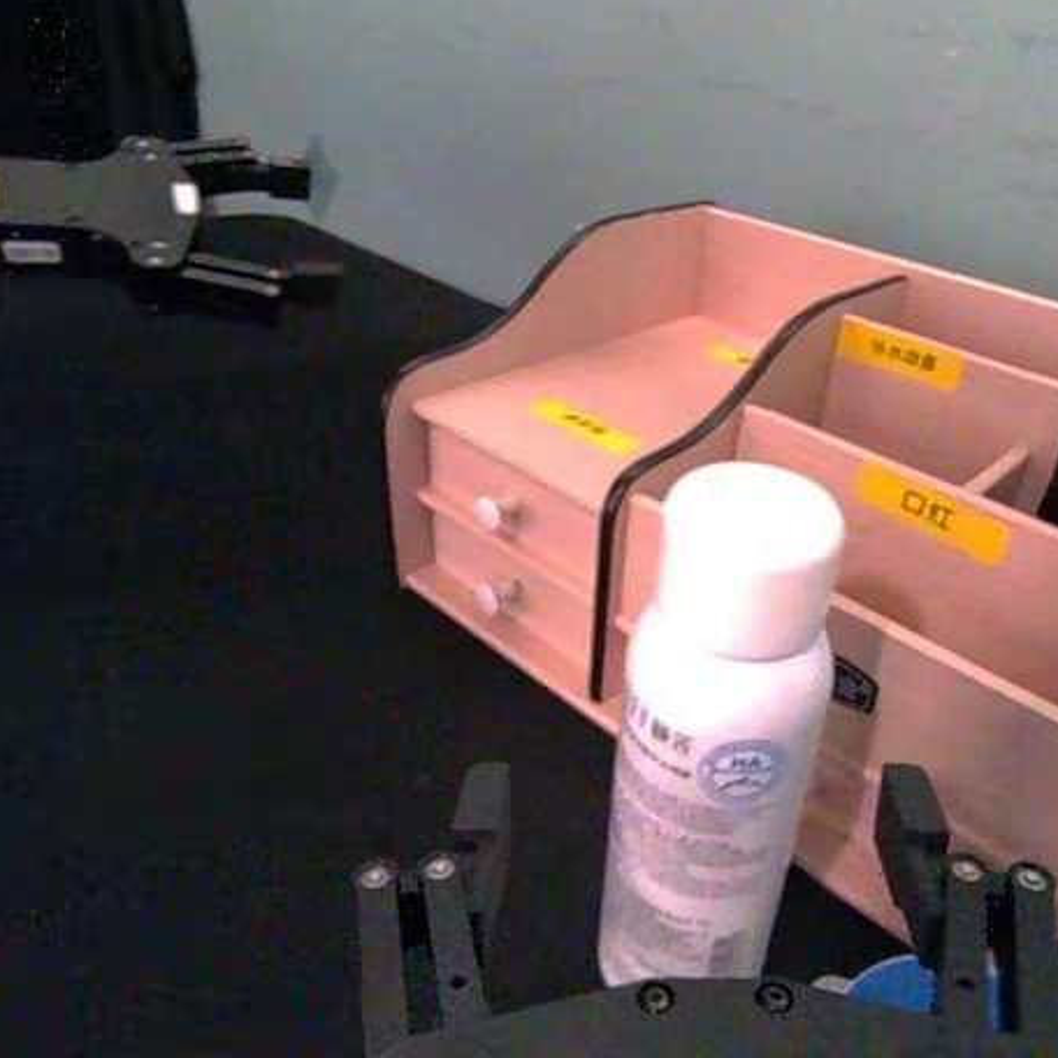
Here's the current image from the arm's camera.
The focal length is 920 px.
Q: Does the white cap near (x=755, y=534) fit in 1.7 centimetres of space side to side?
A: no
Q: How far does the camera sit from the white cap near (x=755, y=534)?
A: approximately 16.7 centimetres
